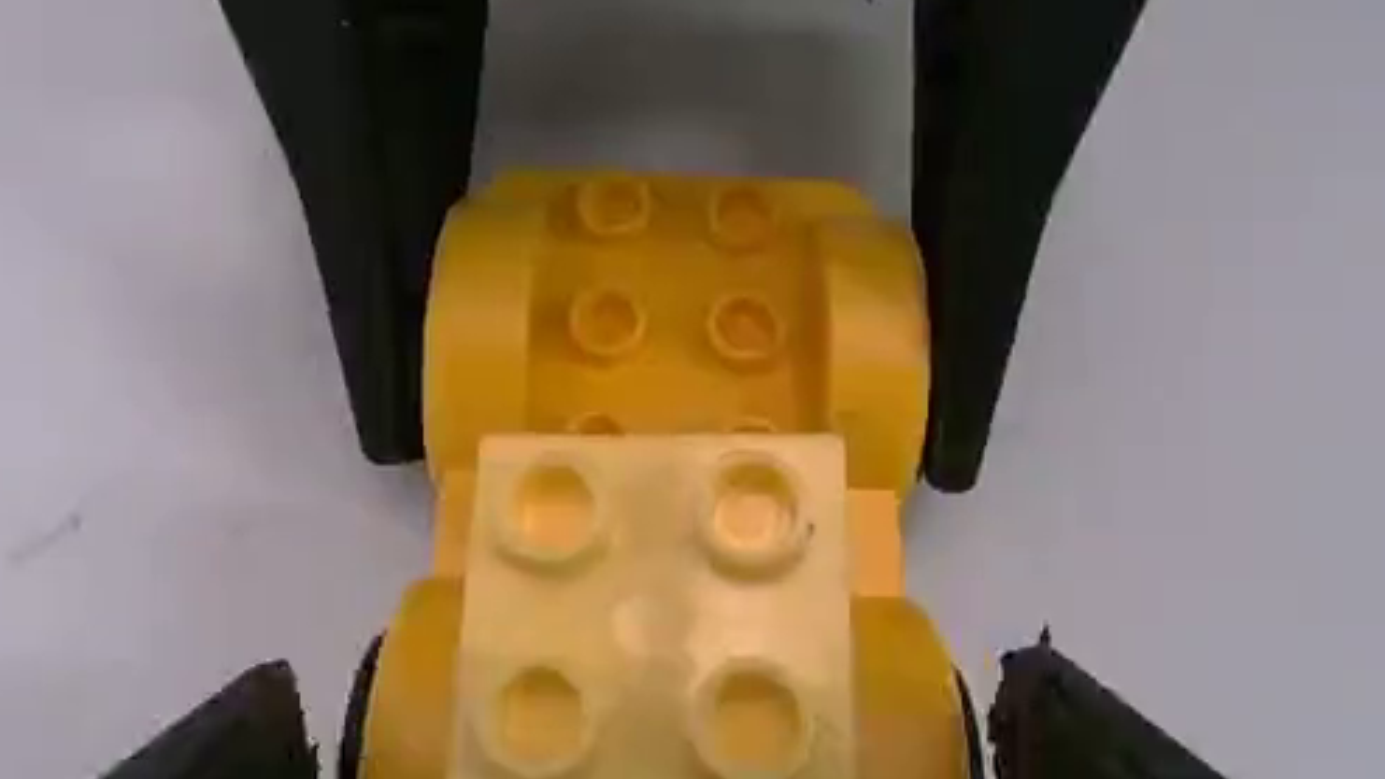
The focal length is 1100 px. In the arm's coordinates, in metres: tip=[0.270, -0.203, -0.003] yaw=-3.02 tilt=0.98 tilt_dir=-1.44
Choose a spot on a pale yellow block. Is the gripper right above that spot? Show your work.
Pale yellow block: at (651, 715)
Going straight down, the gripper lands at: (655, 718)
Offset right in the image: about 0.000 m
Offset up in the image: about 0.000 m
Image right, in the arm's axes = (cos(yaw), sin(yaw)) = (cos(-3.02), sin(-3.02)) = (-0.993, -0.121)
Image up, in the arm's axes = (-sin(yaw), cos(yaw)) = (0.121, -0.993)
Move = offset right * image right + offset up * image up = 0.000 * (-0.993, -0.121) + 0.000 * (0.121, -0.993) = (0.000, 0.000) m
Goal = tip + move = (0.270, -0.203) + (0.000, 0.000) = (0.270, -0.203) m
Length of the move = sqrt(0.000^2 + 0.000^2) = 0.000 m
Lined up (within 0.02 m)? 0.000 < 0.02, so yes
